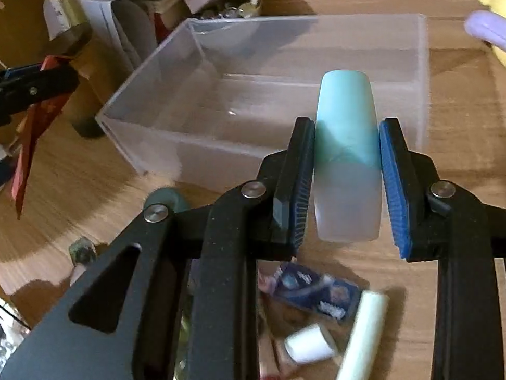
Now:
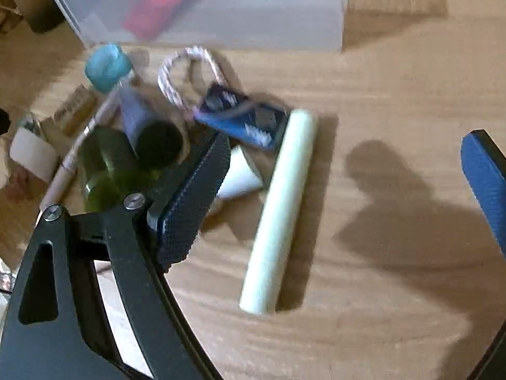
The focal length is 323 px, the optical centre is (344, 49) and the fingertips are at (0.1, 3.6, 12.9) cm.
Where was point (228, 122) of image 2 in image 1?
[304, 299]
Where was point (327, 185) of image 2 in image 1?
[396, 351]
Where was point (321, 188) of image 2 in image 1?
[391, 354]
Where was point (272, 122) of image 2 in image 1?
[345, 298]
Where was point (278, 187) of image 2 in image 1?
[353, 354]
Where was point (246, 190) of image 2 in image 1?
[319, 359]
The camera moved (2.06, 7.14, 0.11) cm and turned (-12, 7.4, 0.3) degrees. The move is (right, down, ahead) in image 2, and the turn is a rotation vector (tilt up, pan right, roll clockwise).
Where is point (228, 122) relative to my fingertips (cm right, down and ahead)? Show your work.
Match in image 1: (304, 299)
Lens distortion: too large to triangulate
Estimated depth ≈ 16.4 cm
Right of the camera ≈ -6.3 cm
Down from the camera ≈ 4.0 cm
Offset = (right, down, depth) - fingertips = (-6.3, 4.0, 16.4) - (0.1, 3.6, 12.9) = (-6.4, 0.4, 3.5) cm
Would the fingertips close on that exact spot? no
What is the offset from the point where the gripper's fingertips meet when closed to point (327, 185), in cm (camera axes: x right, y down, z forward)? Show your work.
Match in image 1: (396, 351)
Lens distortion: too large to triangulate
Estimated depth ≈ 15.4 cm
Right of the camera ≈ -0.9 cm
Down from the camera ≈ 6.9 cm
Offset = (right, down, depth) - fingertips = (-0.9, 6.9, 15.4) - (0.1, 3.6, 12.9) = (-1.0, 3.3, 2.5) cm
Would the fingertips close on that exact spot? no
